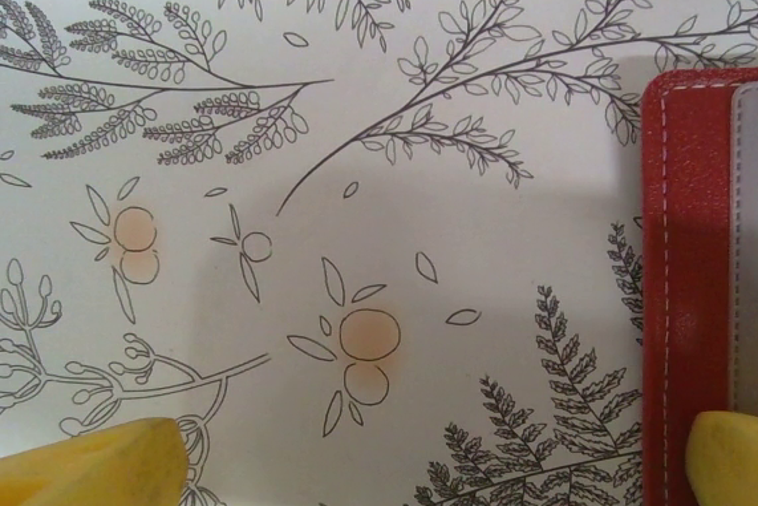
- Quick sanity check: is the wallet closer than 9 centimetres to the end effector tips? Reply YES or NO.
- YES
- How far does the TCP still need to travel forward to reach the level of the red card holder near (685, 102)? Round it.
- Approximately 2 centimetres
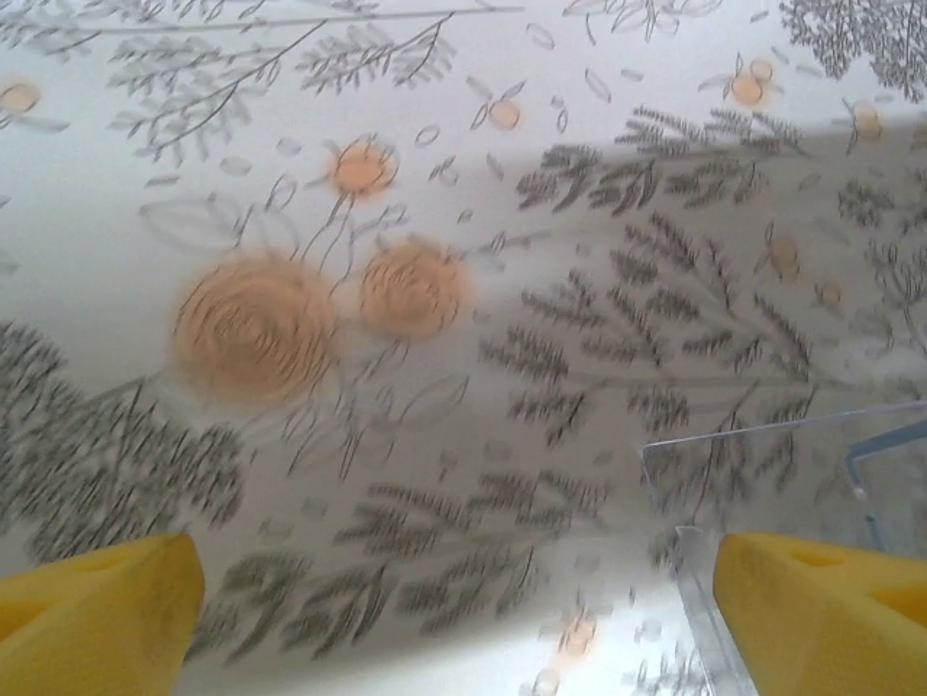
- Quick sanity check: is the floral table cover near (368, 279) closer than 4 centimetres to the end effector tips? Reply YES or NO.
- NO
